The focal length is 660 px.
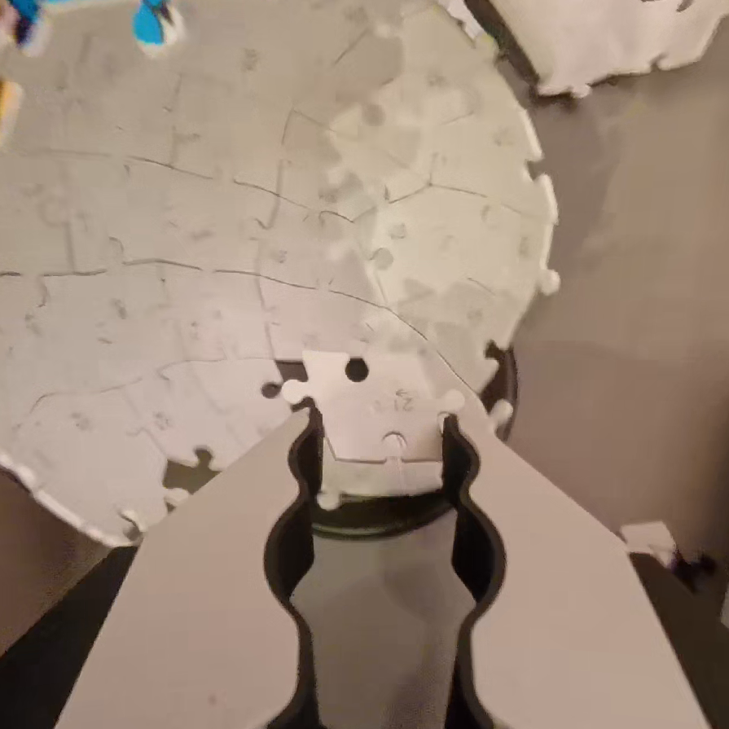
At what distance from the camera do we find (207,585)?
8.3 centimetres

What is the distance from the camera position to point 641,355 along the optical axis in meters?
0.19

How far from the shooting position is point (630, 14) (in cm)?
23.4

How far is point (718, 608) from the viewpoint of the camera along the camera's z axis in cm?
15.0

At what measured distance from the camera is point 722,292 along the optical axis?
0.620 feet

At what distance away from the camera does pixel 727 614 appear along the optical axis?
0.464 feet

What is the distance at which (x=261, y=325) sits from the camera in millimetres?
153

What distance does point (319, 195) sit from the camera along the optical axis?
0.15m
